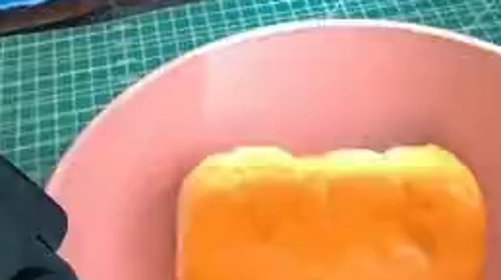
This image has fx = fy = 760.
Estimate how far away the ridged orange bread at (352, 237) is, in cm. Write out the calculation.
True span ≈ 10.1 cm
Edge pixels: (178, 239), (484, 236)
Apparent span = √((484 - 178)² + (239 - 236)²) = 306 px
Distance from the camera = focal length × true span / apparent span = 760 × 10.1 / 306 = 25.1 cm
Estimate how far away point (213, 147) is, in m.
0.283
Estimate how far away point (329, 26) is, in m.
0.280
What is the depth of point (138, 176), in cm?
26.5
